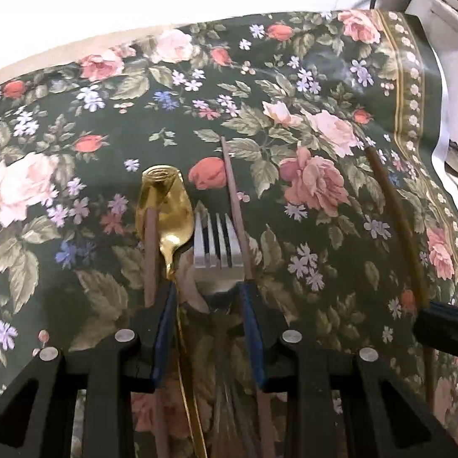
<question>How much jaw opening does the silver metal fork seen at [219, 269] require? A rough figure will do.</question>
<answer>The silver metal fork seen at [219, 269]: about 3cm.</answer>
<question>The shiny gold metal spoon seen at [163, 192] is how far from the camera? A rough figure will do.</question>
<answer>It's roughly 14cm from the lens.</answer>
<question>Compute the depth of the silver metal fork seen at [219, 269] in camera coordinates. A rough figure will do.</question>
<answer>I'd estimate 14cm.</answer>
